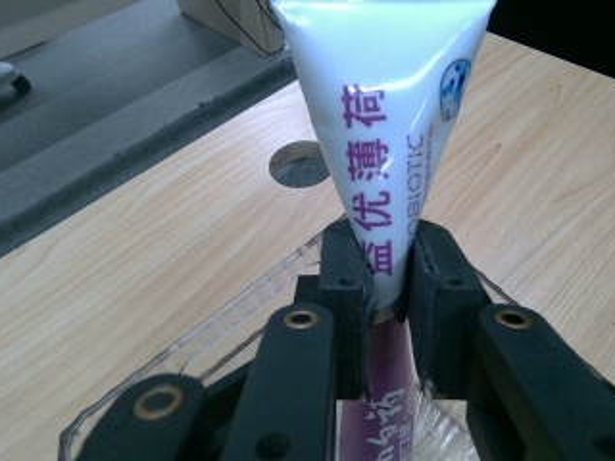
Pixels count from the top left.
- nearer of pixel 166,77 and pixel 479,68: pixel 479,68
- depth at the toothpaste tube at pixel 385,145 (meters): 0.08
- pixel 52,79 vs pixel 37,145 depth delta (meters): 0.22
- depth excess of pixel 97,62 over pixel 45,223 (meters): 0.47
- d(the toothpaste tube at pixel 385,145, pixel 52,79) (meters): 1.82
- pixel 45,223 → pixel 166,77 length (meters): 0.66
